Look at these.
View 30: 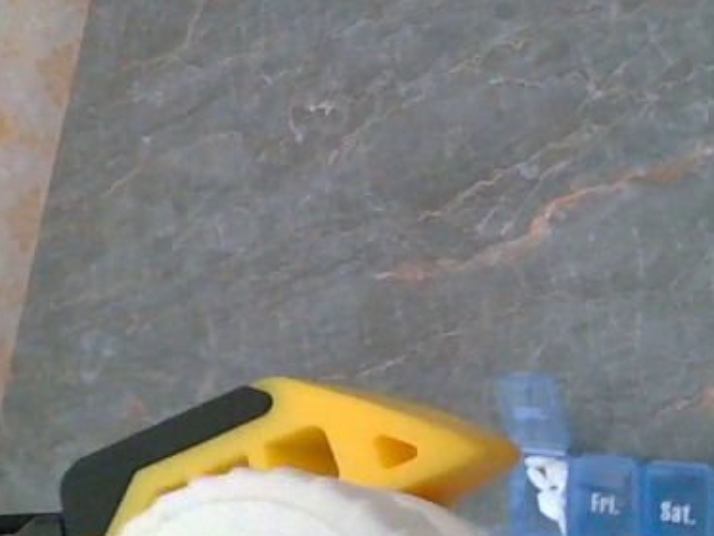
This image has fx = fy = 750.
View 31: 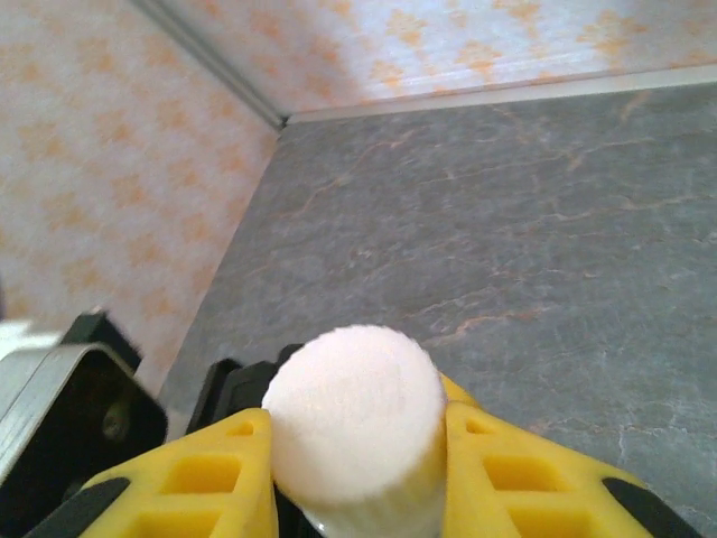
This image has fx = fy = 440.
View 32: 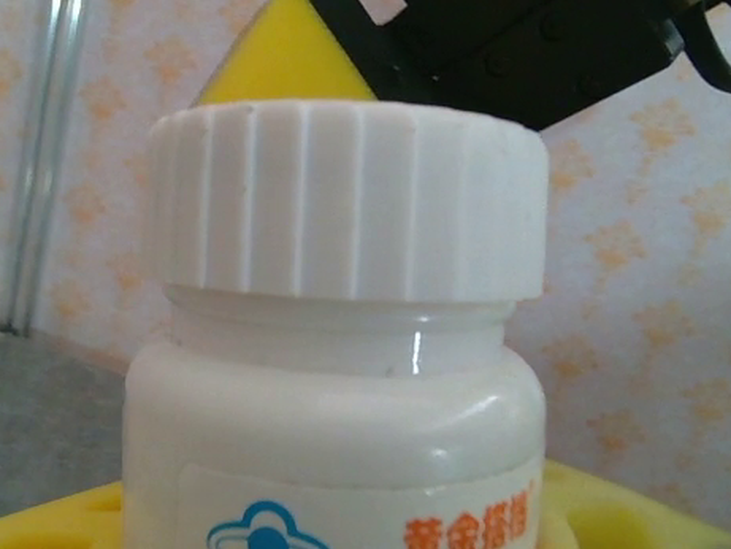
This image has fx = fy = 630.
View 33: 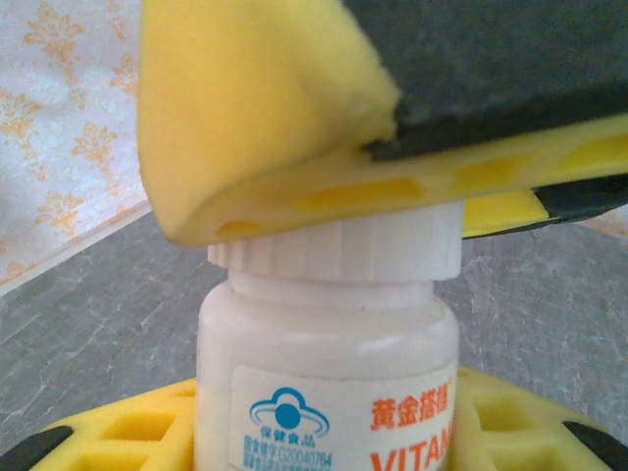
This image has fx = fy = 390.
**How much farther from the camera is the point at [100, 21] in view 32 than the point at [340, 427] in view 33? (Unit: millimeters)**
591

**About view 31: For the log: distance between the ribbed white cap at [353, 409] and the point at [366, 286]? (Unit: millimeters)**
437

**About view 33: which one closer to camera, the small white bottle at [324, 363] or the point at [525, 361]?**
small white bottle at [324, 363]

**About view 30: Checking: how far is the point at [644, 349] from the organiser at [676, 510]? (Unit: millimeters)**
71

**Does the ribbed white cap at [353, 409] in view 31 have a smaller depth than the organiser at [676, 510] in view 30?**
Yes

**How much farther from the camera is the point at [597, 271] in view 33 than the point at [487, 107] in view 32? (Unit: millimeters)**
310

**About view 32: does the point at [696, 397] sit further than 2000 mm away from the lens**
No

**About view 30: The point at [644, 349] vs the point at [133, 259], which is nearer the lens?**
point at [644, 349]

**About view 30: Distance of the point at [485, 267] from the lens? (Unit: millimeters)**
377

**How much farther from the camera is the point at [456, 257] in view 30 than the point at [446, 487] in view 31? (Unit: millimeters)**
303

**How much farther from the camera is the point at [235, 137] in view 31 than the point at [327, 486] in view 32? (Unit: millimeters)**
748

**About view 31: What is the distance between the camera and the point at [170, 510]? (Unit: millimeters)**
57

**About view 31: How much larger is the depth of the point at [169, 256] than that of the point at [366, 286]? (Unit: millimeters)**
210

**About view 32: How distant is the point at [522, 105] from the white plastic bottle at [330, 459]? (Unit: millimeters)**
123

